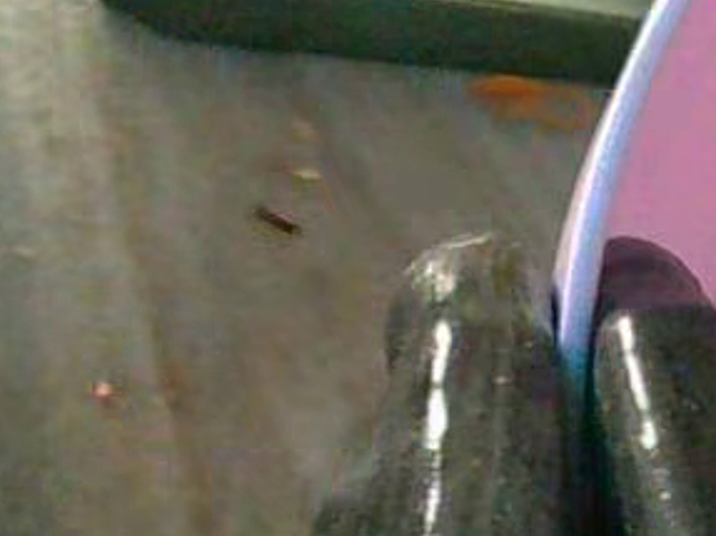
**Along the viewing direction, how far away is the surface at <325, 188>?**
approx. 25.0 centimetres

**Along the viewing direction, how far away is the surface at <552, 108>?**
approx. 29.6 centimetres

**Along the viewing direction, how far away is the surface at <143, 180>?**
approx. 24.0 centimetres

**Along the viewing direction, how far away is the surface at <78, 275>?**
approx. 21.4 centimetres

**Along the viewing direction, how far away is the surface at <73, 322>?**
approx. 20.5 centimetres

